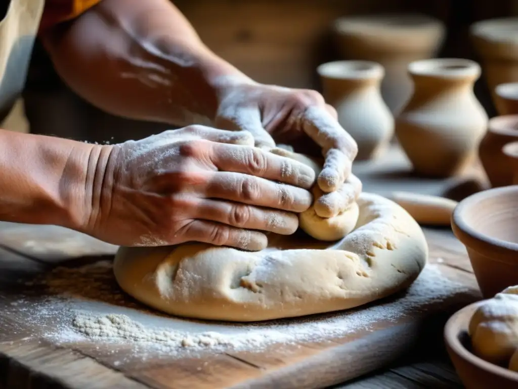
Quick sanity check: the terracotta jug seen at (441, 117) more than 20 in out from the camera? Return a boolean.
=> true
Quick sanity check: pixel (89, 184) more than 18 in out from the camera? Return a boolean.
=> true
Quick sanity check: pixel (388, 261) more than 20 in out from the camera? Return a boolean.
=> true
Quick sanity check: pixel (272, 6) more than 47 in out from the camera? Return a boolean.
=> true
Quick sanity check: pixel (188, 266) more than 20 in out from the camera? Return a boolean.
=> true
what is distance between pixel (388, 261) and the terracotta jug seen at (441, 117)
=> 18.8 in
